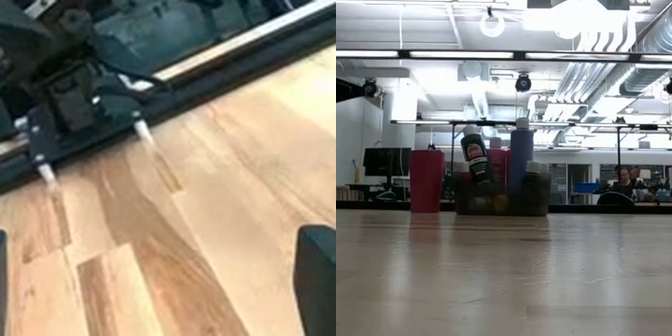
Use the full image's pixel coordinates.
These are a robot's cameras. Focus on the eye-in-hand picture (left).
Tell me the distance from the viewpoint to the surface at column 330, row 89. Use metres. 0.68 metres or so.
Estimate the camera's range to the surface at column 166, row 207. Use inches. Roughly 23 inches.
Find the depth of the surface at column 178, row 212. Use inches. It's roughly 23 inches from the lens.
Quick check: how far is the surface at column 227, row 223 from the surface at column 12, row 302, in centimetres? approx 17 centimetres
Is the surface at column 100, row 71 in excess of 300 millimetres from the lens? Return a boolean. True
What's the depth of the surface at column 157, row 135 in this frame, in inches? 29 inches or so.
